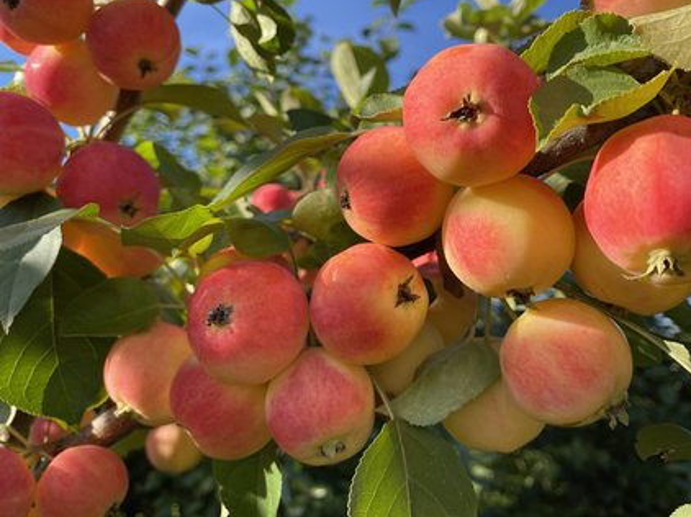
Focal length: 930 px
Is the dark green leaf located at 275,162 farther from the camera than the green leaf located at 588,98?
Yes.
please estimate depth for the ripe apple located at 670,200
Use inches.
Approx. 8.9 inches.
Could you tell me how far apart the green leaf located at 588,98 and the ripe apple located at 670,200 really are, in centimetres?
Approx. 3.4 centimetres.
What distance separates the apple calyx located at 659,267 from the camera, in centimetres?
Approx. 23.3 centimetres.
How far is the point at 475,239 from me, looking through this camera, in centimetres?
Approx. 26.0 centimetres.
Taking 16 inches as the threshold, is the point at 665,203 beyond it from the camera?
No.
